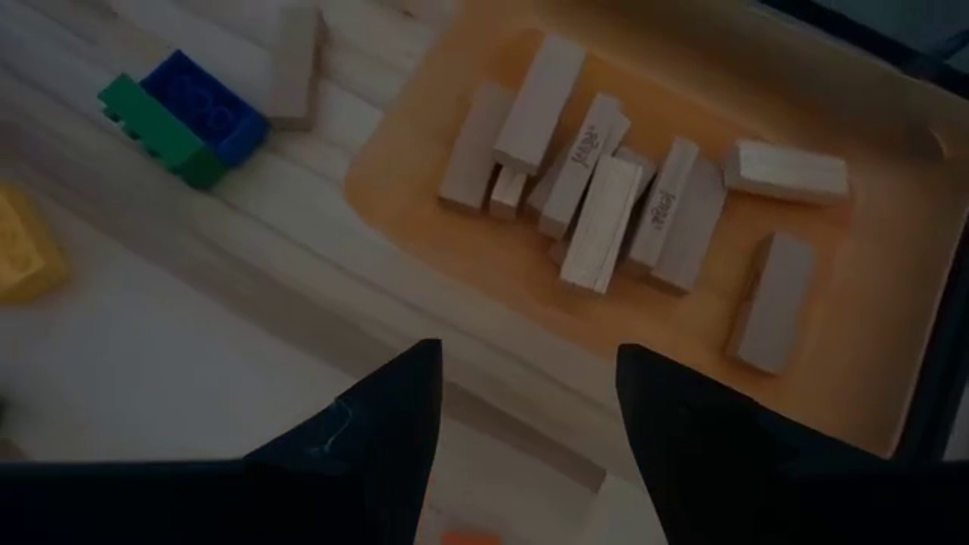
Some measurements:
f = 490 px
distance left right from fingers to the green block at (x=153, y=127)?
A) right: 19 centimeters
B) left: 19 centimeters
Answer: B) left: 19 centimeters
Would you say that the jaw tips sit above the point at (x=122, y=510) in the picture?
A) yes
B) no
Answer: A) yes
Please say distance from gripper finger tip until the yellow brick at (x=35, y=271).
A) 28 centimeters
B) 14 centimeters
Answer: A) 28 centimeters
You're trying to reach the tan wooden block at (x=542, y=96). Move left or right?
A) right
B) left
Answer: A) right
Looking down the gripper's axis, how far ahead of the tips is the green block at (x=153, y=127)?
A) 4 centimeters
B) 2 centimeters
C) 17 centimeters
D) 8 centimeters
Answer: C) 17 centimeters
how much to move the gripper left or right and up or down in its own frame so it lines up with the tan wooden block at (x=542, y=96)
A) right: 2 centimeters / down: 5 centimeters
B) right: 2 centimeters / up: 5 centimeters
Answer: B) right: 2 centimeters / up: 5 centimeters
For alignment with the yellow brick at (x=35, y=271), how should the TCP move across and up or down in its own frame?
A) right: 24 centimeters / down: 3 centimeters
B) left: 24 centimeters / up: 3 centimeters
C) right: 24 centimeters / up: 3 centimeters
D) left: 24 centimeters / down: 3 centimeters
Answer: D) left: 24 centimeters / down: 3 centimeters
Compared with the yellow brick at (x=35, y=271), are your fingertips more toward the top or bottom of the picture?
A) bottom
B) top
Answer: A) bottom
